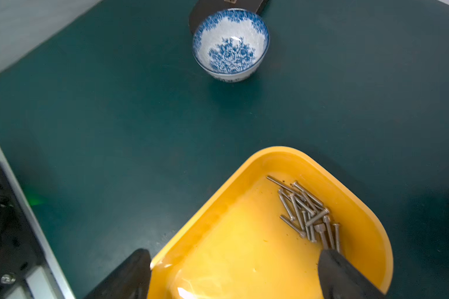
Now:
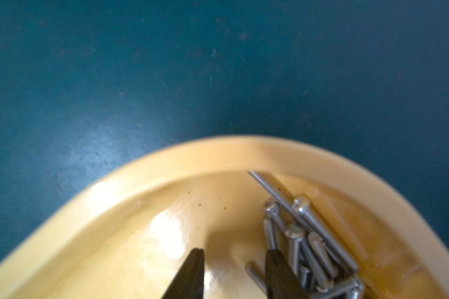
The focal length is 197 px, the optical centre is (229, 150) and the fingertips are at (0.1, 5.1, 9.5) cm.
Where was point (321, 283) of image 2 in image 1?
[310, 215]
